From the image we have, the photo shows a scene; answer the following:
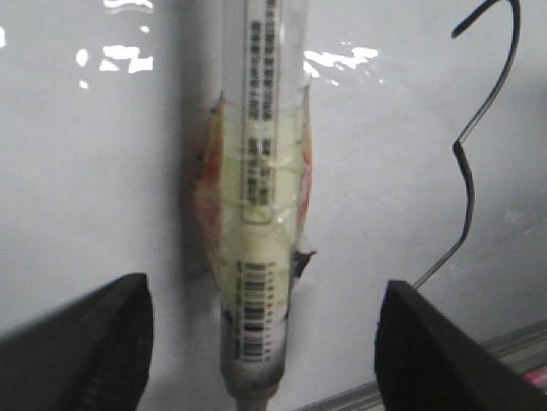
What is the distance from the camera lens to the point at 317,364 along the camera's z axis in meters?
0.164

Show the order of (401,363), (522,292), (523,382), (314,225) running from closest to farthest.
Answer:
(523,382), (401,363), (314,225), (522,292)

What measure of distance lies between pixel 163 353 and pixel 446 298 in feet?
0.320

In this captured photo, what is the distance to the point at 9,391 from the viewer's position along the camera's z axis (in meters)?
0.071

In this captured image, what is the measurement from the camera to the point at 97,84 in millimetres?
99

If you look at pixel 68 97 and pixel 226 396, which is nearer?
pixel 68 97

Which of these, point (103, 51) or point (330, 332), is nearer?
point (103, 51)

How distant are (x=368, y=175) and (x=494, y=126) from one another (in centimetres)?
4.6

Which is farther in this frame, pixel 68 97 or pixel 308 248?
pixel 308 248

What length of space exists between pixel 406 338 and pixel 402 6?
7.5 centimetres

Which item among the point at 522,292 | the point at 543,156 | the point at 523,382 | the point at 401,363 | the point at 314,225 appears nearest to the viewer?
the point at 523,382

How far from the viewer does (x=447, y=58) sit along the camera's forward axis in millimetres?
140

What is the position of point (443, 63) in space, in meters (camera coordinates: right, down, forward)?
(0.045, -0.037, 0.141)

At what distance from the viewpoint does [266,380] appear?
0.371ft

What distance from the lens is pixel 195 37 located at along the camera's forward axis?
0.104 meters

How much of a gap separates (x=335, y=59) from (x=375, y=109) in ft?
0.063

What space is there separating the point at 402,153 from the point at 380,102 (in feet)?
0.061

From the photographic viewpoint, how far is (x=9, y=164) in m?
0.098

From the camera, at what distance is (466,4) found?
0.446 ft

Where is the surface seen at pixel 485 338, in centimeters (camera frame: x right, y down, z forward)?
(7.8, 4.9, 20.6)

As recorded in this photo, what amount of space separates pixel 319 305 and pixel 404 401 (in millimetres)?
46

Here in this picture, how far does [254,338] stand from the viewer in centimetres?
10.6

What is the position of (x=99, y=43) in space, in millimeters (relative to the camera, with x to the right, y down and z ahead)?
(-32, -30, 96)
